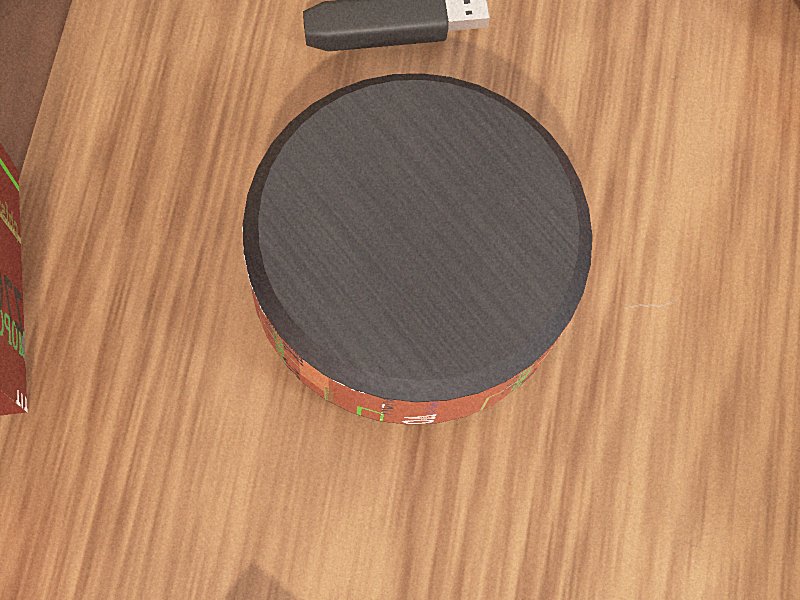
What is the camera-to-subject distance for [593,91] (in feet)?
1.08

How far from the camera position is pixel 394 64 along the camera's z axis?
12.90 inches

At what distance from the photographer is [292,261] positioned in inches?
10.68

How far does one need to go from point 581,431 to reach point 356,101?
0.10 m

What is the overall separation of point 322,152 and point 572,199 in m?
0.06

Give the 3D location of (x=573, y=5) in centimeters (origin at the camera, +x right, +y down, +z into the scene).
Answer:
(5.1, -8.6, 33.7)

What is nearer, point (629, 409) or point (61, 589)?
point (61, 589)

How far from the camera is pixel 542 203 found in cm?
27.9

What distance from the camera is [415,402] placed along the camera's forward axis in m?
0.27

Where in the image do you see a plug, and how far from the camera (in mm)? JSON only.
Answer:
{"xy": [389, 22], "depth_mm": 320}

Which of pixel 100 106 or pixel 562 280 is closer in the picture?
pixel 562 280

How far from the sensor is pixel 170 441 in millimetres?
292

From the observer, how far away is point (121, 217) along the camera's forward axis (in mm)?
309

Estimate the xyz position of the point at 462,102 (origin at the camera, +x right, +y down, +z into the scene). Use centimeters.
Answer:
(1.5, -4.9, 28.6)

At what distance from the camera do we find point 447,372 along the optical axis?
26.5 cm

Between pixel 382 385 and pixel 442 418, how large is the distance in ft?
0.09

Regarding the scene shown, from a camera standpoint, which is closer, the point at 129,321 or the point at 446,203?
the point at 446,203

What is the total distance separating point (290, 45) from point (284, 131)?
0.05 m
